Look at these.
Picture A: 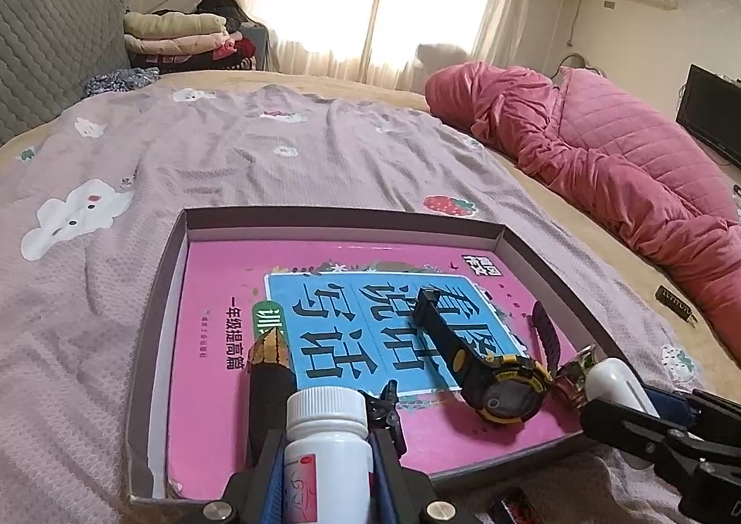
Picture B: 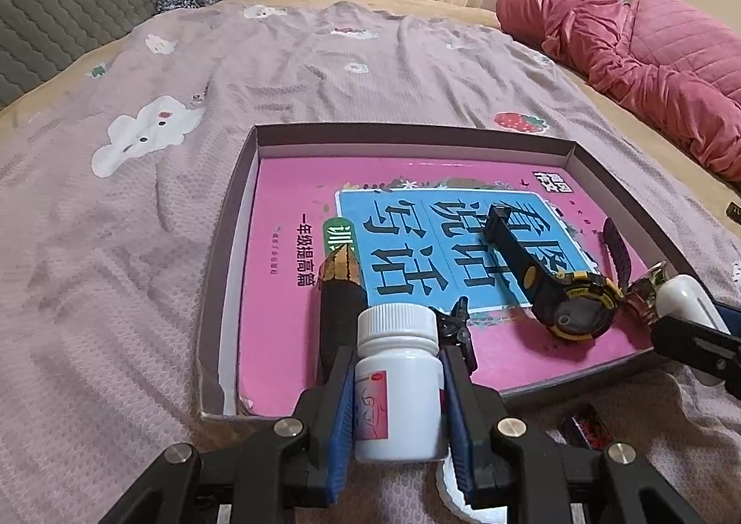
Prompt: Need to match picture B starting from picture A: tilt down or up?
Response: Down

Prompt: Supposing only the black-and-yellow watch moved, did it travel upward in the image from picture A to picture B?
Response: Yes

